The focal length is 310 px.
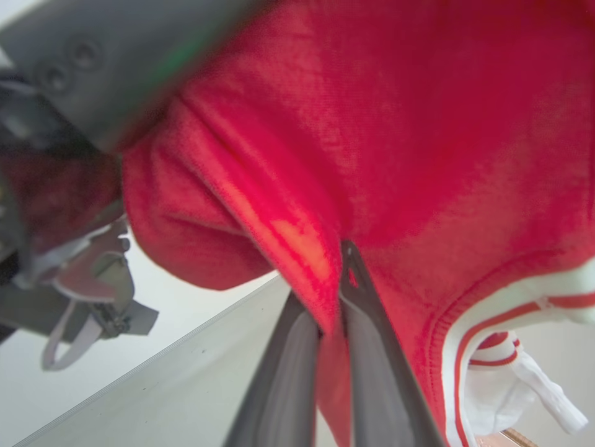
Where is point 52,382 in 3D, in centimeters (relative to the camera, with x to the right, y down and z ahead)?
(-47.7, 30.9, 61.2)

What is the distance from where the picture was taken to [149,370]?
708 millimetres

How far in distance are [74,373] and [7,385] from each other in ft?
0.338

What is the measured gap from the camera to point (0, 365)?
54.8 centimetres

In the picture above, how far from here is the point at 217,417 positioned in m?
0.600

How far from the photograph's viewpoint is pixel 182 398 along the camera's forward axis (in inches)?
25.36

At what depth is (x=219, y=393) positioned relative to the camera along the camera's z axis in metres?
0.639

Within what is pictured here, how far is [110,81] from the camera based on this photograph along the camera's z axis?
0.068 metres

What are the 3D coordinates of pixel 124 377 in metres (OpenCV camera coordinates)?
(-0.382, 0.340, 0.696)

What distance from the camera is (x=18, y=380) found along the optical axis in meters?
0.577

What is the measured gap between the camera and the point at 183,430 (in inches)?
23.29

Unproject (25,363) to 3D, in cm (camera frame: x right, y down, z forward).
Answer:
(-49.7, 25.6, 57.6)

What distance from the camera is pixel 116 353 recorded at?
0.666 metres
